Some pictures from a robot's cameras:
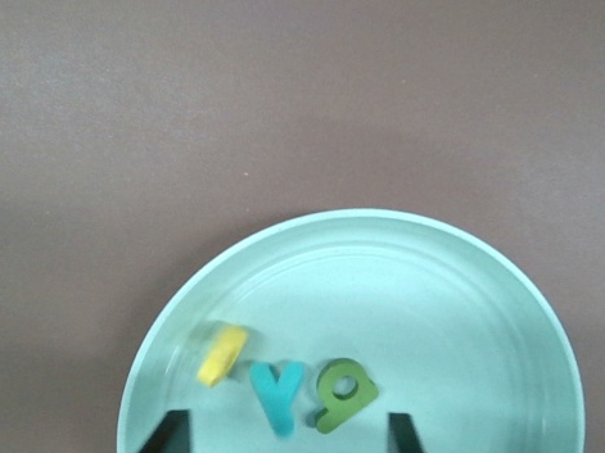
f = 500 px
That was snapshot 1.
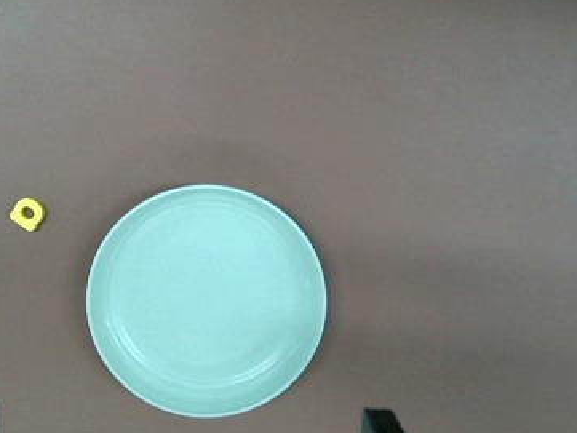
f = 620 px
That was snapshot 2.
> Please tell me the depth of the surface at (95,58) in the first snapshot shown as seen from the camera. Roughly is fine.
About 220 mm.
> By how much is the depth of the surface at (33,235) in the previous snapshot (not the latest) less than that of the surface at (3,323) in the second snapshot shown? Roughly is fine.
303 mm.
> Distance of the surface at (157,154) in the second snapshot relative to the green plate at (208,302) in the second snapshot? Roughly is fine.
About 135 mm.
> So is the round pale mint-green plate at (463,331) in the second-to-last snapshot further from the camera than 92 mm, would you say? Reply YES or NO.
YES.
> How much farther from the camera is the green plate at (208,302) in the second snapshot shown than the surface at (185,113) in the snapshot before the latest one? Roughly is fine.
311 mm.
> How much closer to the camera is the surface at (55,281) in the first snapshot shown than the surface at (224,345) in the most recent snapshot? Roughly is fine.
318 mm.
